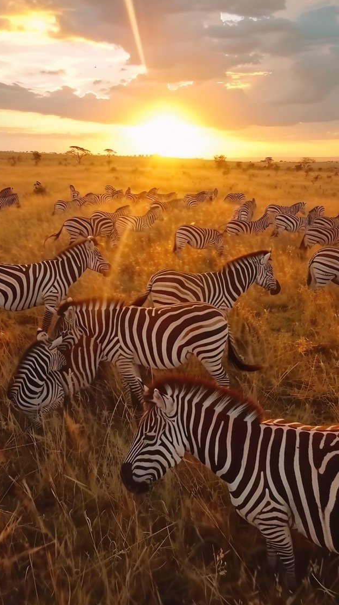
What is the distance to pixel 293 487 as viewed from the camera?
274 centimetres

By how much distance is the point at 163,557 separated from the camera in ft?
10.3

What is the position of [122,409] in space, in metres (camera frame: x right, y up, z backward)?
(-0.64, -1.45, -5.23)

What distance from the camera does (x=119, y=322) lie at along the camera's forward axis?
211 inches

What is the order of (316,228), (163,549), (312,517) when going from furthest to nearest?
(316,228) > (163,549) > (312,517)

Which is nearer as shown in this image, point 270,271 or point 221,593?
point 221,593

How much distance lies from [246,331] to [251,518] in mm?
4447

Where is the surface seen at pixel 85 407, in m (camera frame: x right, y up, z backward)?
(-1.13, -1.41, -5.17)

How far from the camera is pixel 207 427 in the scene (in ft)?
9.98

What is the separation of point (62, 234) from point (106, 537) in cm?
1278

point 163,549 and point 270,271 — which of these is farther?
point 270,271

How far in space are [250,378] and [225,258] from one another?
7073 millimetres

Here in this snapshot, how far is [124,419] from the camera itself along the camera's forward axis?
16.1 feet

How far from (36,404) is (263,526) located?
120 inches

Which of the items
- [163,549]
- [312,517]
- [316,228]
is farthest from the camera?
[316,228]

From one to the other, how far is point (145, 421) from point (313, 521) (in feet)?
4.57

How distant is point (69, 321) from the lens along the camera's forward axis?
18.1 ft

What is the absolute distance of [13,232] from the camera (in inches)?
606

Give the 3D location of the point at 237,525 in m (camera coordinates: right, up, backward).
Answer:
(0.60, -1.98, -3.45)

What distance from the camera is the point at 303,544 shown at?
3249mm

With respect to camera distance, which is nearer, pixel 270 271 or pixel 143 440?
pixel 143 440

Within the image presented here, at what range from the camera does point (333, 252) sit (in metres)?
8.76

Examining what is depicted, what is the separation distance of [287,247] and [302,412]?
10.4m
